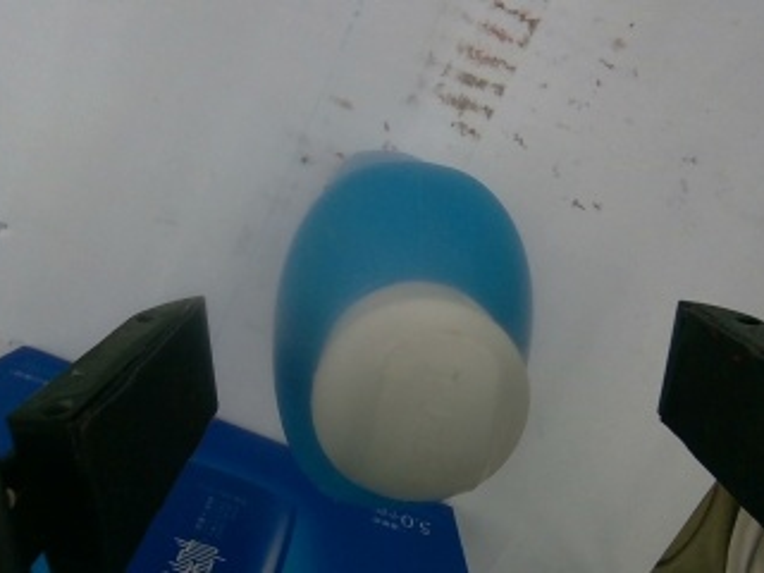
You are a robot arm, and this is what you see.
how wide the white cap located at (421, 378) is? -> 31 mm
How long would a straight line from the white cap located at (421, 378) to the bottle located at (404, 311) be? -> 10 mm
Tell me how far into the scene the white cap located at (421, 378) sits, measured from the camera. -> 73 mm
